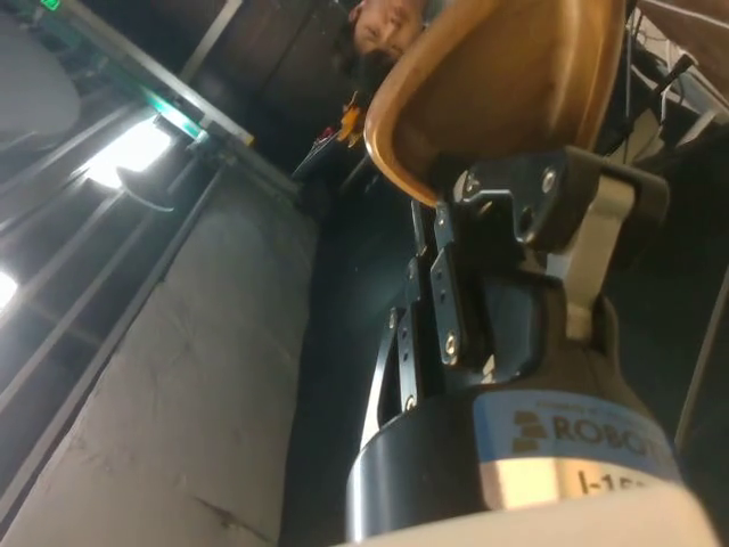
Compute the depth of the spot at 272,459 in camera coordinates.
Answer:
~2.67 m
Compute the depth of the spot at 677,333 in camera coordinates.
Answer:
~1.33 m
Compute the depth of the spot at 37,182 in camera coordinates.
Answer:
~2.96 m
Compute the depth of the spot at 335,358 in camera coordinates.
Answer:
~3.09 m
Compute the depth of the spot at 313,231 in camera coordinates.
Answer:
~4.74 m
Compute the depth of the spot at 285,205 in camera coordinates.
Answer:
~4.74 m
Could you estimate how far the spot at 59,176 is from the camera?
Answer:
~3.14 m
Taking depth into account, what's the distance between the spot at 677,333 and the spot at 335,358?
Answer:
~1.91 m
